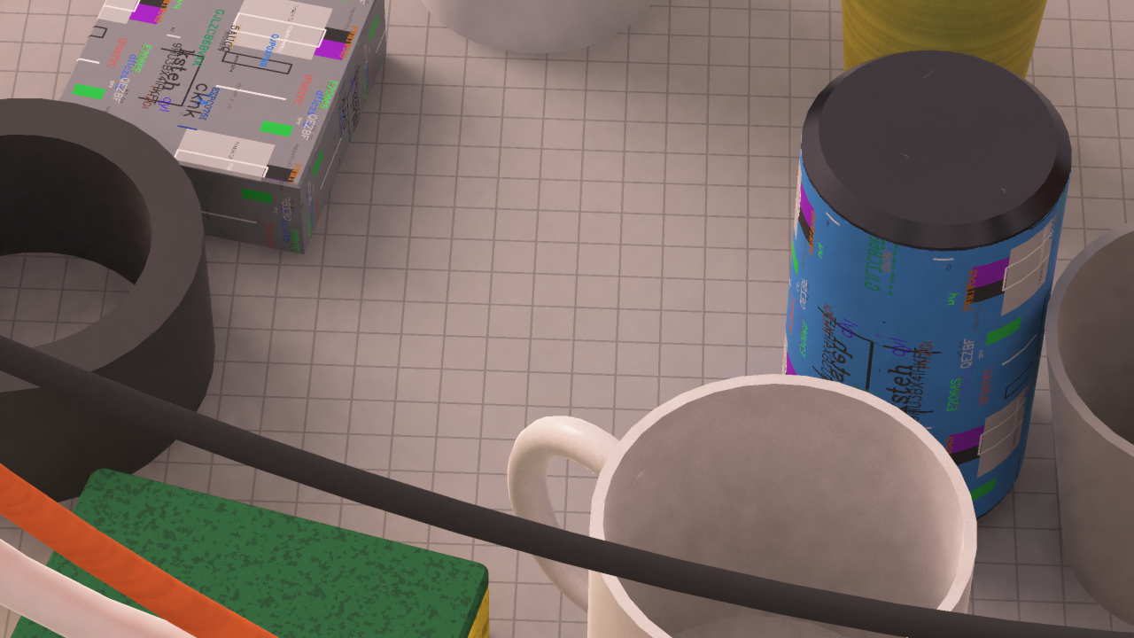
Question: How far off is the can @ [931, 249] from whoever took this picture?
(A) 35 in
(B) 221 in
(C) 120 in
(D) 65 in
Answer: A

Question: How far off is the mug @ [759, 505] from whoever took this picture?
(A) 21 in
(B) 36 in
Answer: B

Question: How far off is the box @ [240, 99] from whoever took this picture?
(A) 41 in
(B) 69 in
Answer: A

